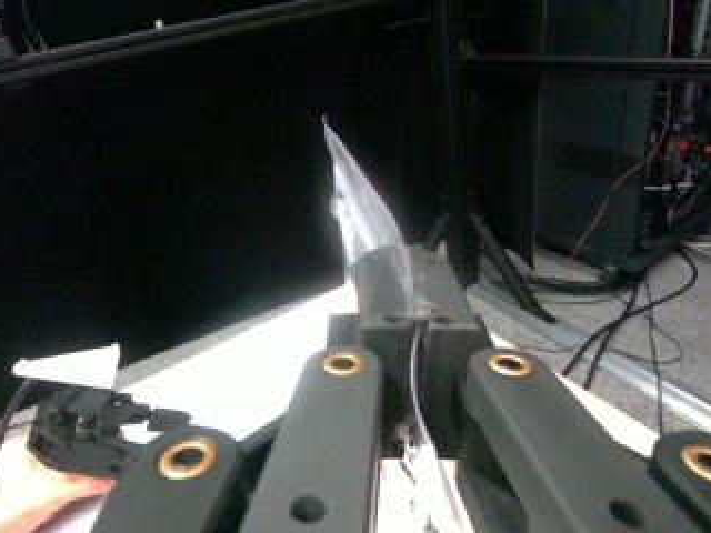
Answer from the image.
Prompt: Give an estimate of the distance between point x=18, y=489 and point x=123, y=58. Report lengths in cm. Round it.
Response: roughly 88 cm

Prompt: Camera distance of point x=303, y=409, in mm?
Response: roughly 64 mm

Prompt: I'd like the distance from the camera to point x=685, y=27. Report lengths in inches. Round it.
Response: roughly 51 in

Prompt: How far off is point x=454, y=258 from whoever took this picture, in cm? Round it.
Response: roughly 168 cm

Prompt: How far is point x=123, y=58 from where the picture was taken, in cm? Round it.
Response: roughly 99 cm

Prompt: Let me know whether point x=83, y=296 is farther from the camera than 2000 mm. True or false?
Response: false

